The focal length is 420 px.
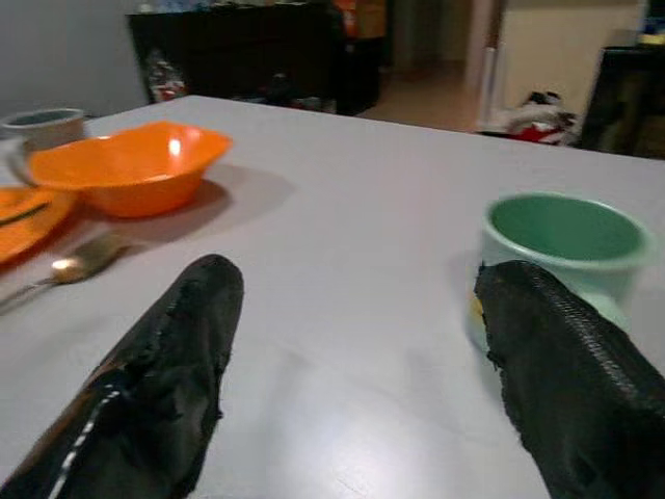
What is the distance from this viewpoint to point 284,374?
0.804 ft

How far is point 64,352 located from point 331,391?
17.6cm

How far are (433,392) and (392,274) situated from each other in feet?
0.371

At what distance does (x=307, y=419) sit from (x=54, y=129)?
45.8cm

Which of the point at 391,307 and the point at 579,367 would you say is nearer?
the point at 579,367

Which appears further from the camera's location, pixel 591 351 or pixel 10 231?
pixel 10 231

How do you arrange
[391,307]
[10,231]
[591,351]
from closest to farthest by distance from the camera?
[591,351] < [391,307] < [10,231]

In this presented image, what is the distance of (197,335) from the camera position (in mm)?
73

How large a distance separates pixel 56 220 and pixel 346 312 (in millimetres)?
313

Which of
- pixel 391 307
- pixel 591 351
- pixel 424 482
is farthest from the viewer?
pixel 391 307

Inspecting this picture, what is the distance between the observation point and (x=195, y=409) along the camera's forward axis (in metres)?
0.070

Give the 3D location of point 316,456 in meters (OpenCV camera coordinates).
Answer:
(-0.008, 0.101, 0.201)

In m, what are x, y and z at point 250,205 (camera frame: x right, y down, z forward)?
(-0.088, -0.042, 0.450)

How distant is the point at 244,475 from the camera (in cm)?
19.4

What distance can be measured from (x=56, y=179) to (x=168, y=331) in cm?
43.4

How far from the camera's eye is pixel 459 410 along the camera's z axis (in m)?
0.219

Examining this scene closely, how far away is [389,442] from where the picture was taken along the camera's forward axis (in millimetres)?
205

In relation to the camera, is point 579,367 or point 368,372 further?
point 368,372

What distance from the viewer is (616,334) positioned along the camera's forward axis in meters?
0.067

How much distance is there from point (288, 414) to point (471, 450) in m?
0.093

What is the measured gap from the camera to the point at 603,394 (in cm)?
6.0

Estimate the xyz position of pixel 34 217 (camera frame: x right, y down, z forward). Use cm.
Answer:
(-29.9, -2.7, 42.0)

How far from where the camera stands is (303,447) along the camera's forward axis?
0.673 feet
